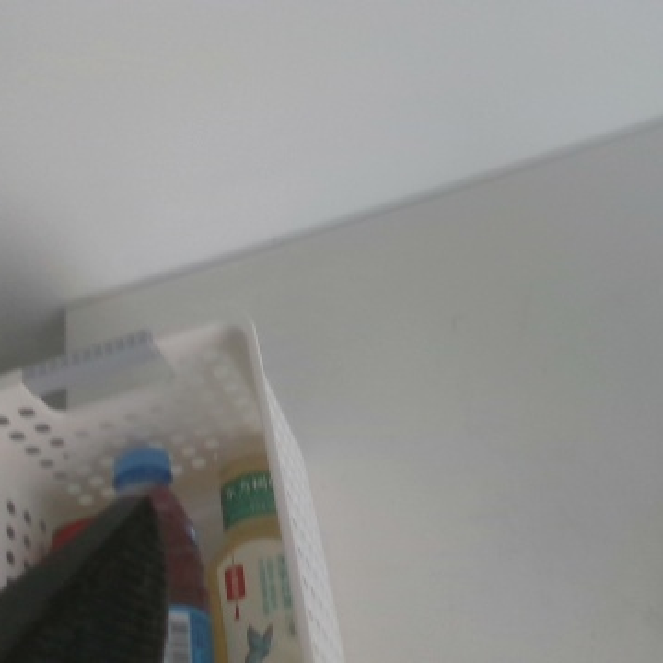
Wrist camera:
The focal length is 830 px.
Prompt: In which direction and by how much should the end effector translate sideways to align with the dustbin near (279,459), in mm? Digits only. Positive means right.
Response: -61

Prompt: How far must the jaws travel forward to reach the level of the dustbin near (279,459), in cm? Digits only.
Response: 24.9

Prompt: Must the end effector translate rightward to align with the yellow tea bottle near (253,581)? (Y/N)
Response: N

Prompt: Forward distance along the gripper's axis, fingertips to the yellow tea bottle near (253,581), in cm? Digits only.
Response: 26.6

